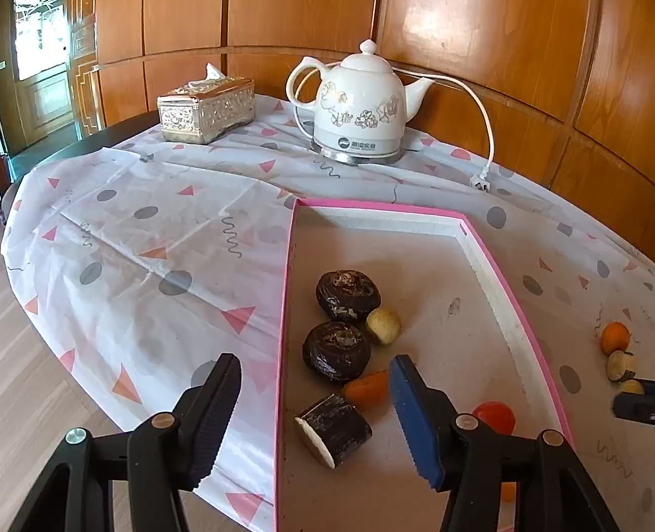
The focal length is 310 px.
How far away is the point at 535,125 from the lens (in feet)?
1.382

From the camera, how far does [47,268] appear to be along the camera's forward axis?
0.237 metres

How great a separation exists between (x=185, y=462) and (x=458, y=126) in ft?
1.962

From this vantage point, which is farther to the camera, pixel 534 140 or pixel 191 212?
pixel 534 140

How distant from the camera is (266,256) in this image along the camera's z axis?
28.0cm

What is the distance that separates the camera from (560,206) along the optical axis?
0.444 meters

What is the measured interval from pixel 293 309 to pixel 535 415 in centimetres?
20.4

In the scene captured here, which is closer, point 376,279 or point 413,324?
point 413,324

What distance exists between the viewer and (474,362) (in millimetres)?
211

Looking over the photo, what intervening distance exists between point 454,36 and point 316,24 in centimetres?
27.0

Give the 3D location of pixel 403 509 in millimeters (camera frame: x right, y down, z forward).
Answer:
(44, 134, 130)

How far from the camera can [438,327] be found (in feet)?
0.764

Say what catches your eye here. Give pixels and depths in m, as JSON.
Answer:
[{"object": "orange carrot", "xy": [367, 388], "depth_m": 0.168}, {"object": "tablecloth", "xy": [154, 239], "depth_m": 0.282}, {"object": "red tomato", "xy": [495, 417], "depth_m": 0.156}]

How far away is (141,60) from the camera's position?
709 millimetres

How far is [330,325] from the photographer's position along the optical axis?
200mm

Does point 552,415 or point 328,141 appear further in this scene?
point 328,141

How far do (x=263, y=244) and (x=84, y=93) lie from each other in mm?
2436

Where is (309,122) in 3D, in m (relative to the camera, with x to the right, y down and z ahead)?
(-0.031, -0.265, 0.534)
